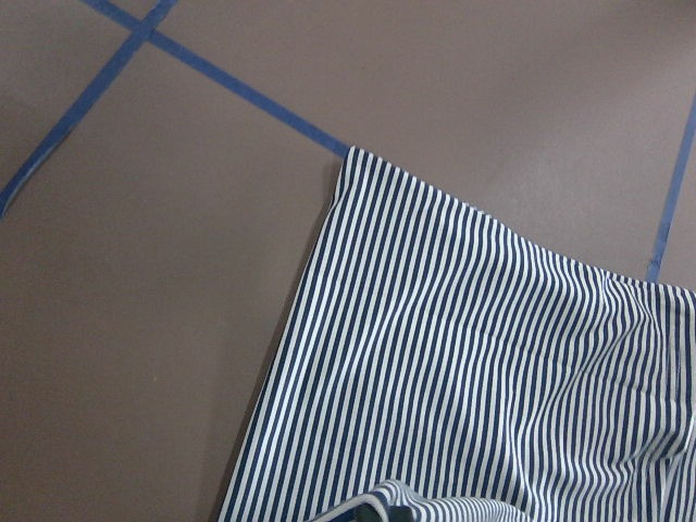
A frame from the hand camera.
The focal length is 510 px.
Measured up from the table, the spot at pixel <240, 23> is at 0.0 centimeters.
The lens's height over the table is 30.7 centimeters.
